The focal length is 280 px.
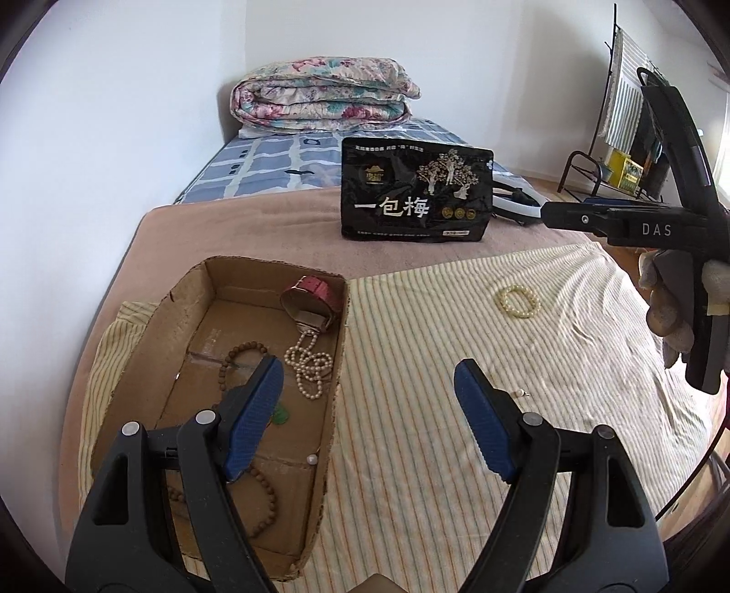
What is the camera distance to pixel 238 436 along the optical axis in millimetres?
67

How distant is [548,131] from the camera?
1.54 meters

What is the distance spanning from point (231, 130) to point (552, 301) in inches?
49.64

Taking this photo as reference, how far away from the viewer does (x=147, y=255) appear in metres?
0.36

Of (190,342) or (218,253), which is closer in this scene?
(190,342)

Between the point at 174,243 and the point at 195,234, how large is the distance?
4.1 centimetres

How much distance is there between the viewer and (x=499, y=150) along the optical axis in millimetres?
1640

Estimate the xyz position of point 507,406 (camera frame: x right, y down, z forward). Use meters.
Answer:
(0.044, 0.036, 0.074)

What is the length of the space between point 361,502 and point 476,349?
0.19 meters

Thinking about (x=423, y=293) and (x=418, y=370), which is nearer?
(x=418, y=370)

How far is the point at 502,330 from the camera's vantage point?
306mm

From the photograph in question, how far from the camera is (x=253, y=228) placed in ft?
1.41

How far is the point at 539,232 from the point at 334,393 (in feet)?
1.73

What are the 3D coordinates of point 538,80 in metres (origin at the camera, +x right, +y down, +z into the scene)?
(1.188, -1.426, 1.258)

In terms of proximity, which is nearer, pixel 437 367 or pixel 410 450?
pixel 410 450

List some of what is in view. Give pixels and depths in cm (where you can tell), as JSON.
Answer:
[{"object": "pearl necklace", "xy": [308, 365]}, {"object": "cardboard box", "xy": [337, 345]}, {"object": "watch", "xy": [315, 299], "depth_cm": 25.5}]

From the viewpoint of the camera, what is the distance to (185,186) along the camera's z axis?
619mm

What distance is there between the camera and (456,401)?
241mm
